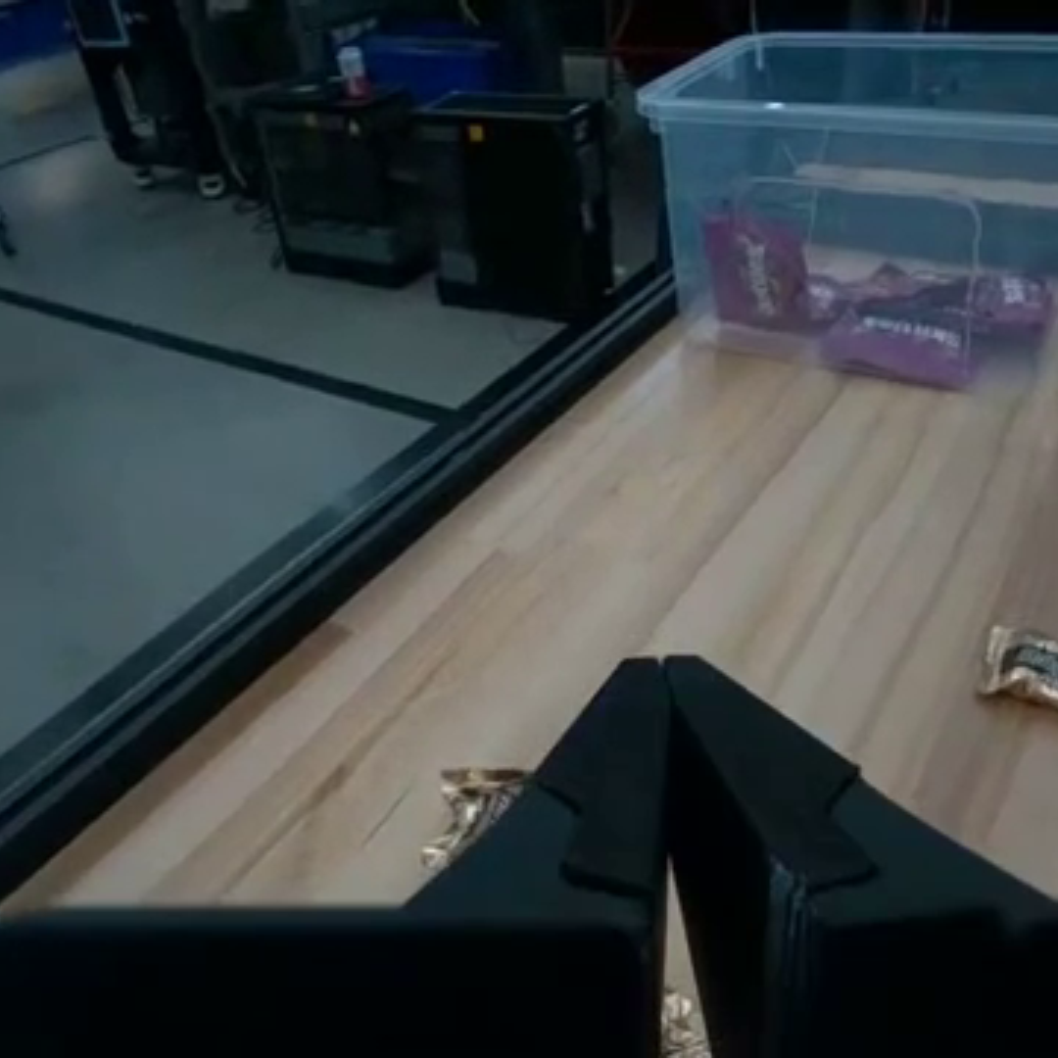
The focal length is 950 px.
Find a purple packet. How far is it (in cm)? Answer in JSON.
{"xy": [756, 260], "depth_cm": 53.9}
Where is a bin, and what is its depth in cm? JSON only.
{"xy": [889, 160], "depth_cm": 46.4}
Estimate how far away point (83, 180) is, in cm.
409.2
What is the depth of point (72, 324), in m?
2.881
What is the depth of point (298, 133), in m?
2.759
